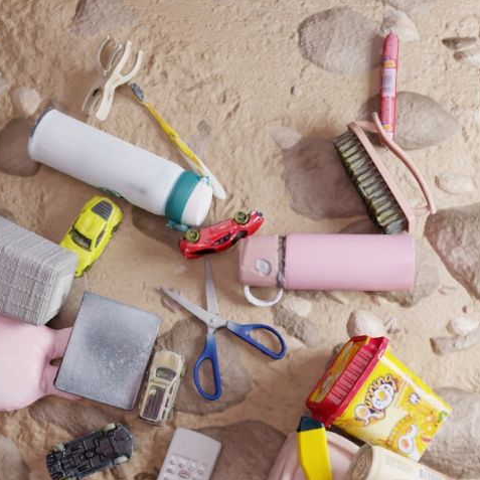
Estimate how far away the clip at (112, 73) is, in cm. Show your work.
Endpoints: (122, 42), (101, 122)
True size ≈ 10.1 cm
Size in pixels = sqrt((122 - 101)^2 + (122 - 42)^2) = 83 px
Focal length ≈ 920 px
Distance from the camera = focal length * true size / size in pixels = 920 * 10.1 / 83 = 112.0 cm
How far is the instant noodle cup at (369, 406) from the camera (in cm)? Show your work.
Endpoints: (329, 365), (435, 434)
True size ≈ 14.0 cm
Size in pixels = sqrt((435 - 329)^2 + (434 - 365)^2) = 126 px
Distance from the camera = focal length * true size / size in pixels = 920 * 14.0 / 126 = 102.2 cm
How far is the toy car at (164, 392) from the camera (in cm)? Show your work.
Endpoints: (171, 350), (151, 424)
True size ≈ 8.8 cm
Size in pixels = sqrt((171 - 151)^2 + (424 - 350)^2) = 77 px
Distance from the camera = focal length * true size / size in pixels = 920 * 8.8 / 77 = 105.1 cm
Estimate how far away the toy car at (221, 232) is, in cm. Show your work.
Endpoints: (179, 249), (264, 219)
True size ≈ 10.6 cm
Size in pixels = sqrt((264 - 179)^2 + (249 - 219)^2) = 90 px
Distance from the camera = focal length * true size / size in pixels = 920 * 10.6 / 90 = 108.4 cm
